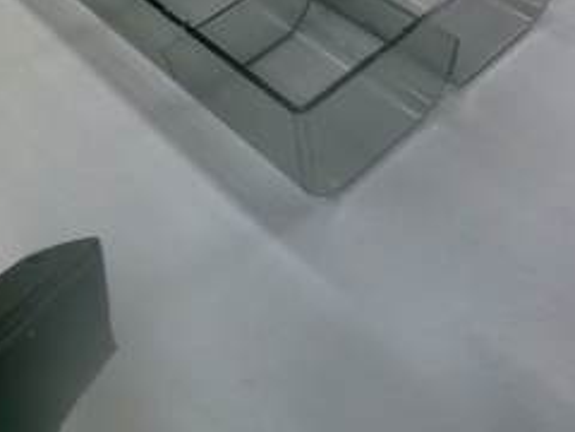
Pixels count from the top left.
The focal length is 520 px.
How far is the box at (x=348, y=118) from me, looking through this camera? Roughly 13.3cm.
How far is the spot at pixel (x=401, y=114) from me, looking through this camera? Roughly 16.1cm.
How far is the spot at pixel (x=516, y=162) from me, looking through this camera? Roughly 15.5cm.
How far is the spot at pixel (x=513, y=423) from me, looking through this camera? Roughly 11.8cm.
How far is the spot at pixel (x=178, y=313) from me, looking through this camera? Roughly 14.2cm.
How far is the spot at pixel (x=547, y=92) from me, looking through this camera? Roughly 16.7cm.
